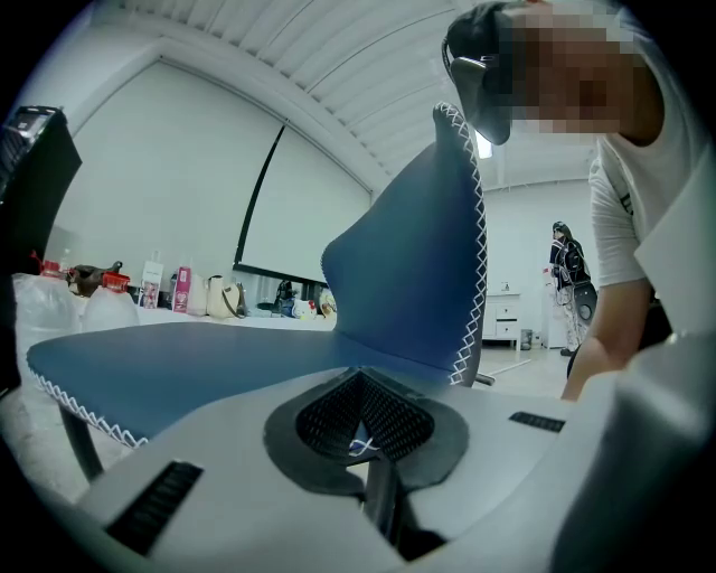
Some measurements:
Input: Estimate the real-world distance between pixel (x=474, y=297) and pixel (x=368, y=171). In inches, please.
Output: Roughly 117.3 in
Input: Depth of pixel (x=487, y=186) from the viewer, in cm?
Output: Roughly 244.4 cm
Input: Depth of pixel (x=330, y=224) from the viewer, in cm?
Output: Roughly 206.8 cm
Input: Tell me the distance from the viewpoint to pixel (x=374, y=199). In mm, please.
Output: Roughly 2843 mm
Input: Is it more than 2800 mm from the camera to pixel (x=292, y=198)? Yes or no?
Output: No
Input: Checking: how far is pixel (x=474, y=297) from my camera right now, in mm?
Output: Roughly 137 mm
